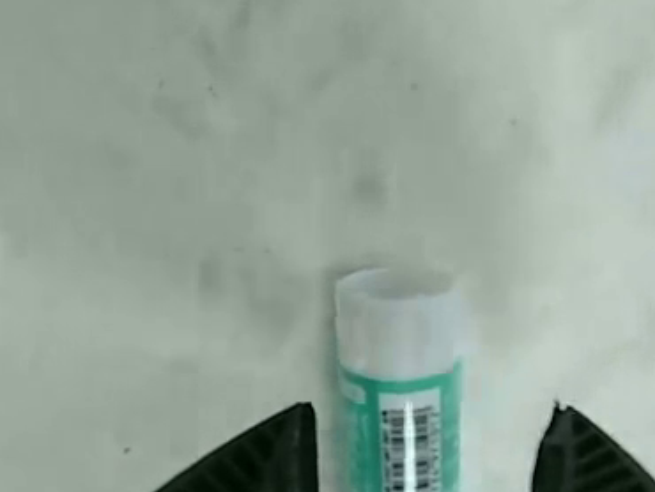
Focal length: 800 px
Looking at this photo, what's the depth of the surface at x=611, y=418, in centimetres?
Around 16cm.
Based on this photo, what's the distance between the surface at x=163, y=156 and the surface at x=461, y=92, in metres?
Around 0.05m.
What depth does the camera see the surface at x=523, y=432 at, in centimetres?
Around 16cm.
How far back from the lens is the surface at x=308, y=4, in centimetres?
Around 14cm.
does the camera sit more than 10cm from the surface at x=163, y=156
Yes.
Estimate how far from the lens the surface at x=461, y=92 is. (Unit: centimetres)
Around 15cm.
